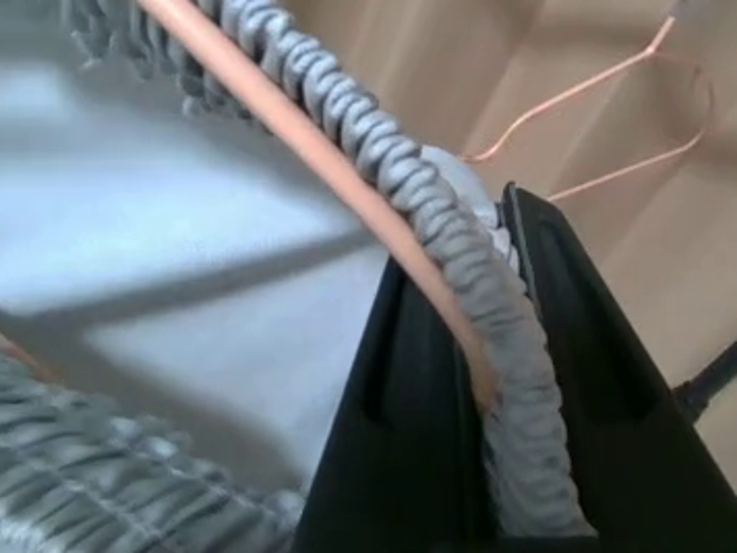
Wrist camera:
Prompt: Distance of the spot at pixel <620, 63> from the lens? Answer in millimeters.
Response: 604 mm

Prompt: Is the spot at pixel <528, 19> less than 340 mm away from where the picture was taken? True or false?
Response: false

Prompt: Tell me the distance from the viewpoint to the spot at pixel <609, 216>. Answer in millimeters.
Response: 704 mm

